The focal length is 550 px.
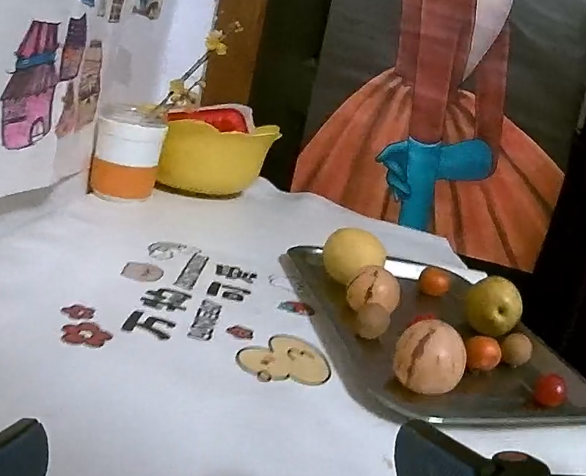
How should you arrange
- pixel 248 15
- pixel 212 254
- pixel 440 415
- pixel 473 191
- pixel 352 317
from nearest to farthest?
pixel 440 415 < pixel 352 317 < pixel 212 254 < pixel 248 15 < pixel 473 191

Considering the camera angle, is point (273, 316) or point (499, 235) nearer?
point (273, 316)

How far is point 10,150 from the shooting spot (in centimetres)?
40.1

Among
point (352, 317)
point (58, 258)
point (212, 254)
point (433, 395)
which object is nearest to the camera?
point (433, 395)

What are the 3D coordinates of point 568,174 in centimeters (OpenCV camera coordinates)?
(63.0, -15.6, 112.5)

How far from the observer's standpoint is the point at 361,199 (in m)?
1.13

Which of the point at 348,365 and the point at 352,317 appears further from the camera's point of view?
the point at 352,317

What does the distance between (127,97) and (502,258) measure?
0.88 metres

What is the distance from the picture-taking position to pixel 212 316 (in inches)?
14.87

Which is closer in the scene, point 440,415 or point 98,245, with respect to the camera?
point 440,415

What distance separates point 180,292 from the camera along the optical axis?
40.4 cm

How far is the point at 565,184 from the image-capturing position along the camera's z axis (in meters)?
1.13

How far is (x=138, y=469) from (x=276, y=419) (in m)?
0.09

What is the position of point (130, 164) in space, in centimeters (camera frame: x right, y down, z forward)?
(-18.5, -8.6, 60.2)

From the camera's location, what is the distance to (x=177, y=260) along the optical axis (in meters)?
0.47

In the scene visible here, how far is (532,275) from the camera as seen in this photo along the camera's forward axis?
1.19 metres

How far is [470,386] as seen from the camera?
0.36 meters

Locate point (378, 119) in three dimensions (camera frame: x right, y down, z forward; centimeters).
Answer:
(17.6, -24.2, 108.9)

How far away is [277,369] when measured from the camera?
327 mm

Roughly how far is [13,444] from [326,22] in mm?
1054

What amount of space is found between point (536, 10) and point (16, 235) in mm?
1100

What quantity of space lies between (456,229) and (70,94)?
89.1 centimetres

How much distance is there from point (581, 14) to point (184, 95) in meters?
0.93
